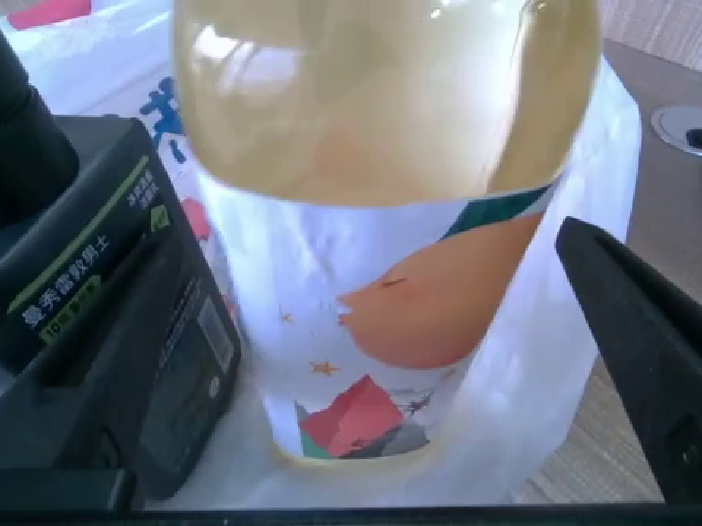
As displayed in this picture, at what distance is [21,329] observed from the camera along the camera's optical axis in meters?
0.08

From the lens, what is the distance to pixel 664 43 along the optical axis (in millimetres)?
373

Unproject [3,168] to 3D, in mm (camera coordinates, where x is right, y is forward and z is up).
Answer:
(-60, 80, 16)

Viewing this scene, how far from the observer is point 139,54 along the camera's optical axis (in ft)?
0.53

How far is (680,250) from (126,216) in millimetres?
233

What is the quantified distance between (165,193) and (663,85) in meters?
0.37

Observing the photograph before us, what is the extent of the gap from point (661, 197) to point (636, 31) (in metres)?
0.21

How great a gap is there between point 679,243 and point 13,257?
10.13 inches

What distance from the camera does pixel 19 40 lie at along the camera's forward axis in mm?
140

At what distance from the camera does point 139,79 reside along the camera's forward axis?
0.17m

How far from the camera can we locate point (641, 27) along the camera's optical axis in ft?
1.25

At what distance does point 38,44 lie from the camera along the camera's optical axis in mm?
142

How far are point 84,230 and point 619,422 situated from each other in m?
0.17

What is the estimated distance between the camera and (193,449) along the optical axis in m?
0.15

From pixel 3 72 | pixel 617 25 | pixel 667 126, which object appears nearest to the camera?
pixel 3 72

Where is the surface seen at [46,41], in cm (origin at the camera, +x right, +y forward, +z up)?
(-9.4, 14.3, 6.8)

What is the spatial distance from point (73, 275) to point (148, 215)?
2.4cm

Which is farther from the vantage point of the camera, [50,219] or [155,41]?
[155,41]

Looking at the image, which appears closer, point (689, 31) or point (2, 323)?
point (2, 323)

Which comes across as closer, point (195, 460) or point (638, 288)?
point (638, 288)

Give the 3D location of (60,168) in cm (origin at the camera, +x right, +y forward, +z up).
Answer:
(-5.6, 8.9, 1.8)

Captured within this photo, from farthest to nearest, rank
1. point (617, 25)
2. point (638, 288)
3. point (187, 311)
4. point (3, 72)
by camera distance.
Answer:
point (617, 25) > point (187, 311) > point (638, 288) > point (3, 72)

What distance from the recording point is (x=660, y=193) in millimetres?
257
